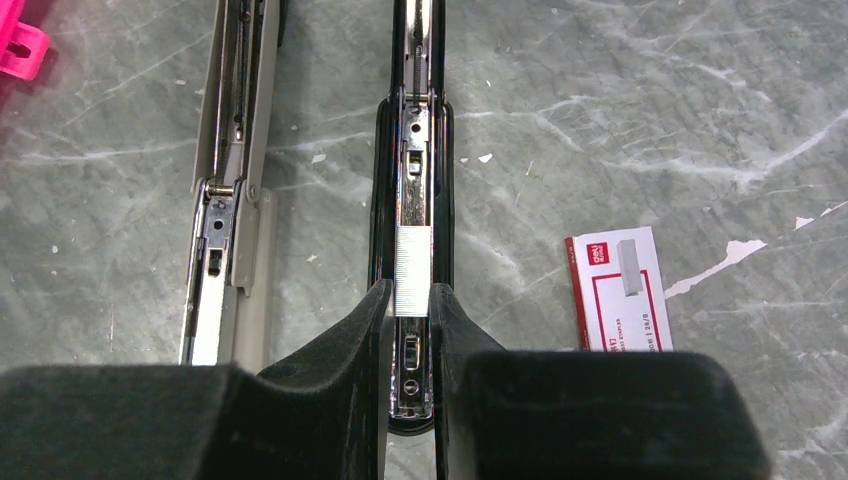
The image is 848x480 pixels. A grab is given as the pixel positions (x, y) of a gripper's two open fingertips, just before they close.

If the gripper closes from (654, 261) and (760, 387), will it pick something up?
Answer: No

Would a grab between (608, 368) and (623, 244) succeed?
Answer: No

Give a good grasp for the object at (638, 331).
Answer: [[551, 296], [673, 279]]

